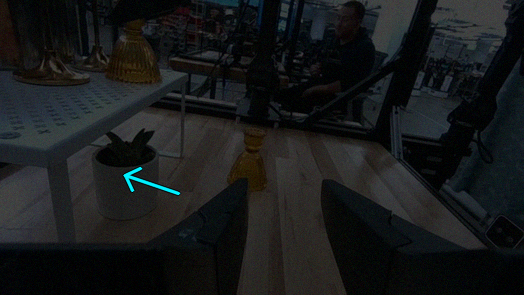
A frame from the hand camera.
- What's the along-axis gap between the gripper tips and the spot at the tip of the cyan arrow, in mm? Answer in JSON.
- {"answer_mm": 186}
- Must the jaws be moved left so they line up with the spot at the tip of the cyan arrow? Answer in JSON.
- {"answer": true}
